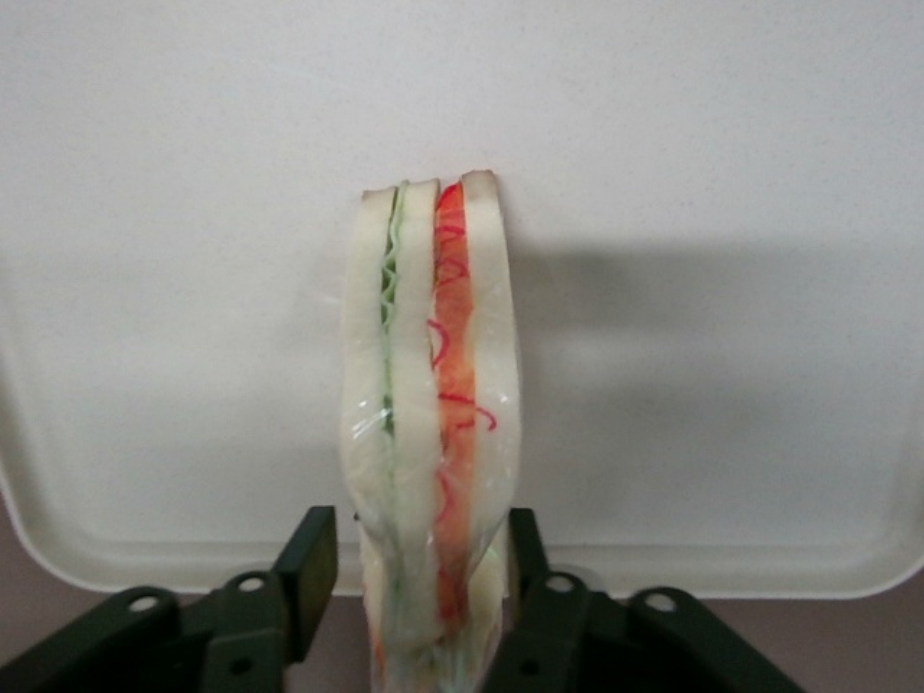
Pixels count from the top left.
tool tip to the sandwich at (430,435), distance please The sandwich at (430,435) is 0.043 m away.
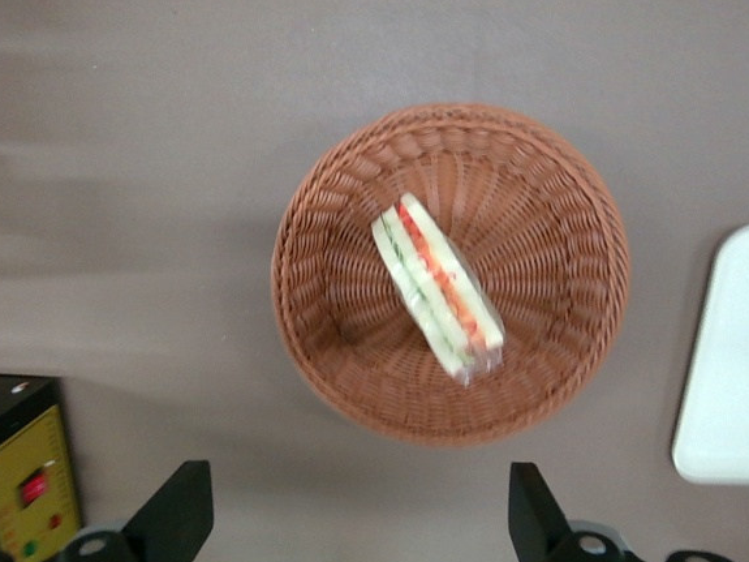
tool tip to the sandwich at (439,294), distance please The sandwich at (439,294) is 0.223 m away.
